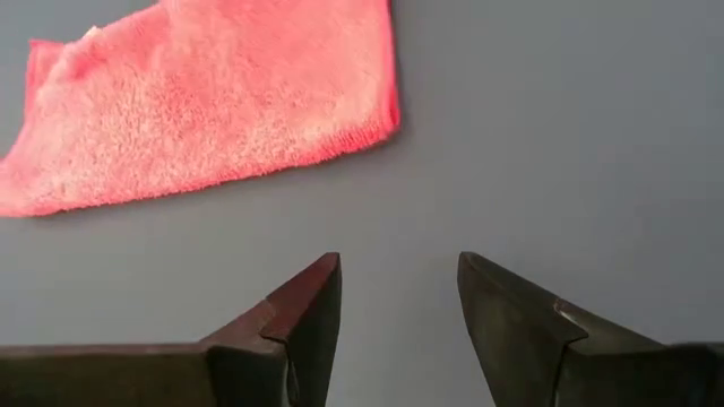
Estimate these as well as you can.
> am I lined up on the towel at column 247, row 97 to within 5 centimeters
no
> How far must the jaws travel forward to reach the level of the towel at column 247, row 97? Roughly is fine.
0.14 meters
